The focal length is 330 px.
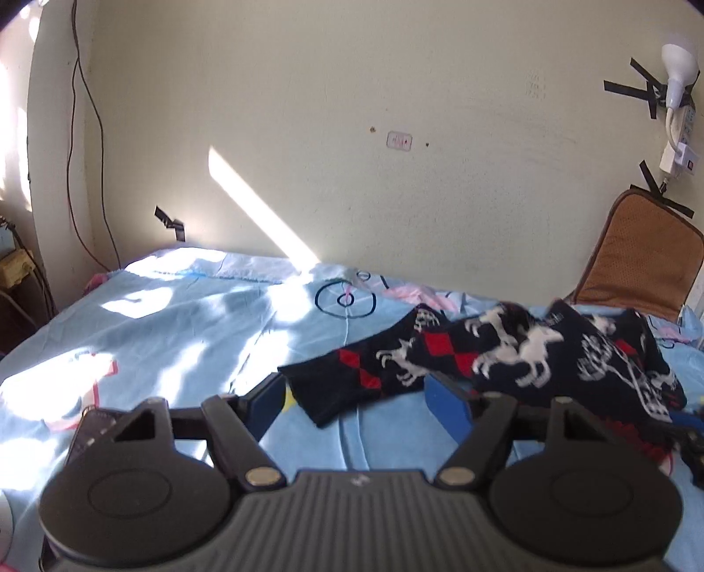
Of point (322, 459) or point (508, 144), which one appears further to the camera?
point (508, 144)

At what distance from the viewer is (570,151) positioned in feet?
1.252

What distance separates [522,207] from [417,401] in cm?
34.0

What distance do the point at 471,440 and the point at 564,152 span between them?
495mm

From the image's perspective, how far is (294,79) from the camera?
0.368 m

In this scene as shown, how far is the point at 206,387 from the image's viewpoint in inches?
10.31

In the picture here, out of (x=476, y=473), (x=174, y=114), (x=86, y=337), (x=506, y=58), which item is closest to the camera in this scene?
(x=476, y=473)

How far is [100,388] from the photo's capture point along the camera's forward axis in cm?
22.9

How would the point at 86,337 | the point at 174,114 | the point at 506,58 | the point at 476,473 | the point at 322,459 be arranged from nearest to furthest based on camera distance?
1. the point at 476,473
2. the point at 322,459
3. the point at 86,337
4. the point at 506,58
5. the point at 174,114

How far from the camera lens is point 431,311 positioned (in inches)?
15.80

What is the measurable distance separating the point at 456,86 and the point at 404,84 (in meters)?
0.071

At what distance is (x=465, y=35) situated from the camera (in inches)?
12.53

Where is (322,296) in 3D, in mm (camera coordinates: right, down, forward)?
(-48, -10, 422)

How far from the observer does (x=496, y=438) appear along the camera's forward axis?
73 millimetres

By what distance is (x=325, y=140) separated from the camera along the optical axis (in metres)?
0.412

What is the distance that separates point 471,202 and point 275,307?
1.016 ft

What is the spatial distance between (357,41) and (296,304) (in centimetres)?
36.8

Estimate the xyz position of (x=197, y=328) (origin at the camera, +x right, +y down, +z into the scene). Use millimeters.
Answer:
(-180, 27, 331)

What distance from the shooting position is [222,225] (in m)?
0.484

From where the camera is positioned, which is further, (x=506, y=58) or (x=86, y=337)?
(x=506, y=58)

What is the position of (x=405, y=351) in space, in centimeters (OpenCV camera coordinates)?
(4.5, 4.7, 32.6)

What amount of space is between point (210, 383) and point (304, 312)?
15.2 centimetres

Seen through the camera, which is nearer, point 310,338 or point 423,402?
point 423,402
